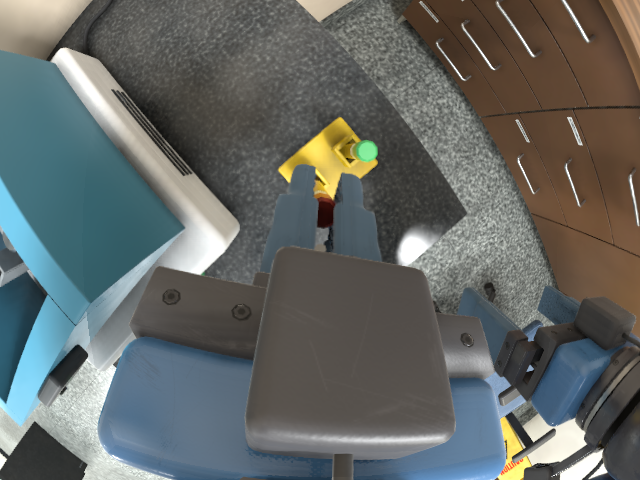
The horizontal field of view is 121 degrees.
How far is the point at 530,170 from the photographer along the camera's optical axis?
92.6 centimetres

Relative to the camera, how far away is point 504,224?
4.088 feet

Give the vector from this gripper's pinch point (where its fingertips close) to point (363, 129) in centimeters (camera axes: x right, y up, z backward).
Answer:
(4.1, 8.3, -12.6)

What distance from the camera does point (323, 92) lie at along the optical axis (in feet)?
0.88

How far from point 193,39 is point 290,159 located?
167 millimetres

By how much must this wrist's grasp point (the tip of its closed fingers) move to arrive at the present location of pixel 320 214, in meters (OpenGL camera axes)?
(-0.001, -0.014, 0.020)

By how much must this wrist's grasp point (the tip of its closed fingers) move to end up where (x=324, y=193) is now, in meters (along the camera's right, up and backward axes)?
(0.001, -0.001, -0.001)

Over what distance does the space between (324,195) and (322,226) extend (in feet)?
0.05

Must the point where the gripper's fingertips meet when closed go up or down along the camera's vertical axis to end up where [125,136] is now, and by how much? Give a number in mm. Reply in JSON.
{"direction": "up", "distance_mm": 57}

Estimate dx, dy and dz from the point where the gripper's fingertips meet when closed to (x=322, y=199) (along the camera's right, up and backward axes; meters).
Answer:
(0.000, -0.007, 0.022)

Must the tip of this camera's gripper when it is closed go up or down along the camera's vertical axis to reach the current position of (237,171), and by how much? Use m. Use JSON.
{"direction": "up", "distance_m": 0.042}

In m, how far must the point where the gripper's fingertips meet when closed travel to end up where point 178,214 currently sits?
0.12

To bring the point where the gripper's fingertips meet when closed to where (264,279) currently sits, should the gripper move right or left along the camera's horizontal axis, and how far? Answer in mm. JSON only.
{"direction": "left", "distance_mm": 18}

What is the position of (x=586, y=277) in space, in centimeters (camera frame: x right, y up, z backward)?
(114.6, -16.1, -93.8)

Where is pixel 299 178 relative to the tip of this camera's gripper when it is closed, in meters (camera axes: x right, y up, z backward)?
(-0.011, 0.002, 0.023)

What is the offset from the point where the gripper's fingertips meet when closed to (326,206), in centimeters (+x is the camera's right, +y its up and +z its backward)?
(0.1, -1.0, 2.1)

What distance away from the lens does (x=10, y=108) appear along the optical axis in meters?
0.10

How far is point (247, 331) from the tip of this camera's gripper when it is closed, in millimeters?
104

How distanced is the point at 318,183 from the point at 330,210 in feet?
0.24

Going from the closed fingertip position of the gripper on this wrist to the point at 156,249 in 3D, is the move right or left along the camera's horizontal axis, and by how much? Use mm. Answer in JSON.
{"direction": "left", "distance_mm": 102}
